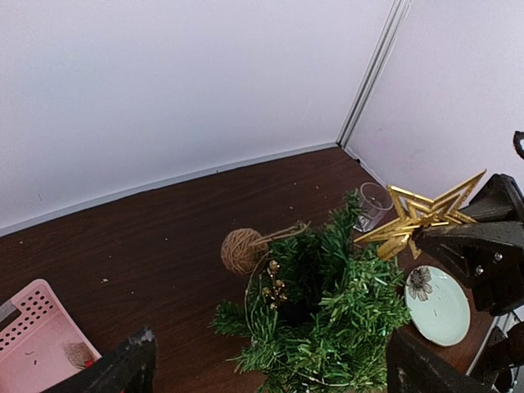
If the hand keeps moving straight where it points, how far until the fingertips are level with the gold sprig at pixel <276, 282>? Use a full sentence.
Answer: Along the tool axis, the gold sprig at pixel <276, 282> sits beyond the tool tip by 12.8 centimeters.
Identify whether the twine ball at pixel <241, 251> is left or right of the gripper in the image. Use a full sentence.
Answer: In the photo, the twine ball at pixel <241, 251> is found to the left of the gripper.
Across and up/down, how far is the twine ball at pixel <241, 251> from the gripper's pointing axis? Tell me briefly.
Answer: Go 3.2 centimeters left and 8.0 centimeters down.
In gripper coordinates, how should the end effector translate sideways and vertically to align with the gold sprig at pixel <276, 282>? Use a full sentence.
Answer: It's 0.4 centimeters right and 7.7 centimeters down in the gripper's frame.
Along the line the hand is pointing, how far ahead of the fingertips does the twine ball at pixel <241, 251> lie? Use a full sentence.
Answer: To be level with the twine ball at pixel <241, 251>, the gripper must still advance 18.3 centimeters.
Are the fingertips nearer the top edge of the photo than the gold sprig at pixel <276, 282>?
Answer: No.
